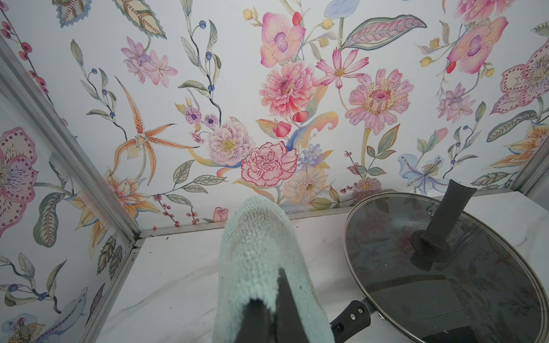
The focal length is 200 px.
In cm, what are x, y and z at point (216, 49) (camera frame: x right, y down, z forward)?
(-11.0, -21.7, 37.4)

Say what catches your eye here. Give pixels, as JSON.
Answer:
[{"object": "cloth", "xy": [255, 249]}]

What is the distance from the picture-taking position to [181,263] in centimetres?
51.1

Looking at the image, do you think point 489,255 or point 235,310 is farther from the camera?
point 489,255

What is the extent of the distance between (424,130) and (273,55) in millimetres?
423

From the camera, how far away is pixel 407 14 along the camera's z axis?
14.53 inches

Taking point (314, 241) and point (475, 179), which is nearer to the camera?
point (314, 241)

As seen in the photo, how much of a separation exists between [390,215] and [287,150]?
288 millimetres

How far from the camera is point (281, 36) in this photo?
37.1 centimetres

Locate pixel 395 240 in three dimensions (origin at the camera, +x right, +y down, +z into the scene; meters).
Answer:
(0.259, 0.139, 0.433)

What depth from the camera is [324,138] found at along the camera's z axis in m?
0.504

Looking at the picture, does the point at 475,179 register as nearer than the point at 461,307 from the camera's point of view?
No

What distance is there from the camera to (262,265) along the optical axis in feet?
0.306

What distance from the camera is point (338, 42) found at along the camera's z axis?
0.386m

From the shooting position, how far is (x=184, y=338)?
0.392 m

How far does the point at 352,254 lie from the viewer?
401 mm

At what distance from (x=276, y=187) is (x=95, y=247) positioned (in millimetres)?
487

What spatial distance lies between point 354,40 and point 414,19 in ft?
0.378
